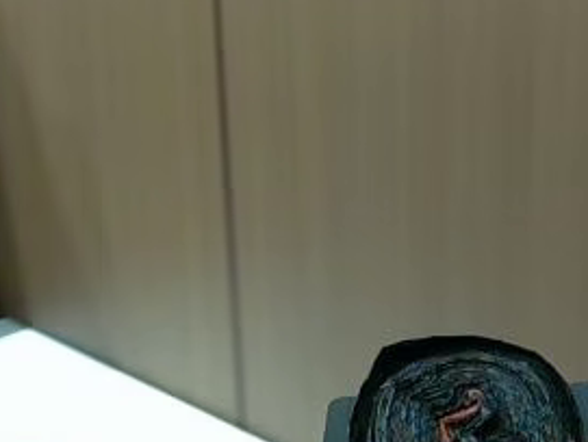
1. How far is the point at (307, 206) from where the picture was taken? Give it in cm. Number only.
64.0
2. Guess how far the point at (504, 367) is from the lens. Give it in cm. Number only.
14.8
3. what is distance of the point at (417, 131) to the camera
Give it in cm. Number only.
54.8
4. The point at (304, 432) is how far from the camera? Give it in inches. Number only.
27.7
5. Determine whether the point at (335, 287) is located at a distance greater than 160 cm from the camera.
no
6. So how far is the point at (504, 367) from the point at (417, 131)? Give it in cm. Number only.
41.1
